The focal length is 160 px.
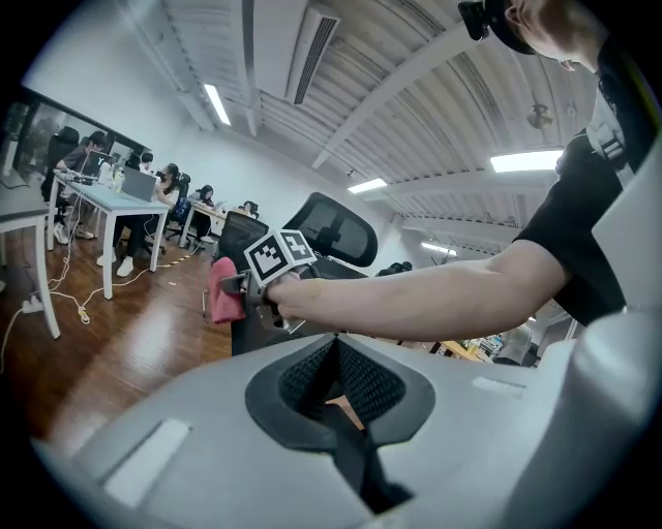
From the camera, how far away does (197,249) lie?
2.230m

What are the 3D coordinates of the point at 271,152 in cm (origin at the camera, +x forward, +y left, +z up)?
(308.7, 145.8, 252.0)

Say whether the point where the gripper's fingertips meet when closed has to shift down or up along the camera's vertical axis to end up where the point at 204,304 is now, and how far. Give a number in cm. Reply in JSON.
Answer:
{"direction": "down", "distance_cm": 36.9}

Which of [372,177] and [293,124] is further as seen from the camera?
[372,177]

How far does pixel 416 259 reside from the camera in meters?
4.545

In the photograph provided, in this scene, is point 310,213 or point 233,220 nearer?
point 310,213

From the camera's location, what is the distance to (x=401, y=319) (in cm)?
17.4

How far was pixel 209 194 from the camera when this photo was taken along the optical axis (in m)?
2.198

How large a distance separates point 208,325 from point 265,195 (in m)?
3.075

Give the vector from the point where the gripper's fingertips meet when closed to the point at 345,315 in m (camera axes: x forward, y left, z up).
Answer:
(0.084, -0.007, -0.018)

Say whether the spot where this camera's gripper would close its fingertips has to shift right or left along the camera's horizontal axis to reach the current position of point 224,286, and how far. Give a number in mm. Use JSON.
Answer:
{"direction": "left", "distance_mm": 216}

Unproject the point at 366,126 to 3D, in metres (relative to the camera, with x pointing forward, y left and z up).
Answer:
(1.891, -0.486, 1.998)

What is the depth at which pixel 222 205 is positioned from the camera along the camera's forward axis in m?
2.442

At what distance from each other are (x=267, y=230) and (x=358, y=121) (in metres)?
1.835

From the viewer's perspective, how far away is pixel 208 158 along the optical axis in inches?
101.93

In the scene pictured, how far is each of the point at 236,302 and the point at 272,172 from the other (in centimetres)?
384.0

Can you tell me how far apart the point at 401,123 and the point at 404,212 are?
298.2 cm

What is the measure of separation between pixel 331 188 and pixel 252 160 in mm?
2013

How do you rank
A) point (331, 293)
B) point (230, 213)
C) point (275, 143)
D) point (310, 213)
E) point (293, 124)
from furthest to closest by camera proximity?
point (275, 143), point (293, 124), point (230, 213), point (310, 213), point (331, 293)

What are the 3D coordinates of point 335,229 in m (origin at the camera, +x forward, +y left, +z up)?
(0.490, -0.005, 0.096)

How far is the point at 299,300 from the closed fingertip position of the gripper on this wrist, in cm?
11.3

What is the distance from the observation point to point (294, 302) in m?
0.210

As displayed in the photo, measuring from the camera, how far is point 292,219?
1.247 ft

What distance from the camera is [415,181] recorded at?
8.647 feet

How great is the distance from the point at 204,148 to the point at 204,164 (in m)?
0.424

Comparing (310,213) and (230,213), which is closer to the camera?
(310,213)

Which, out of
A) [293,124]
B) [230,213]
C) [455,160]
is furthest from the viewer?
[293,124]
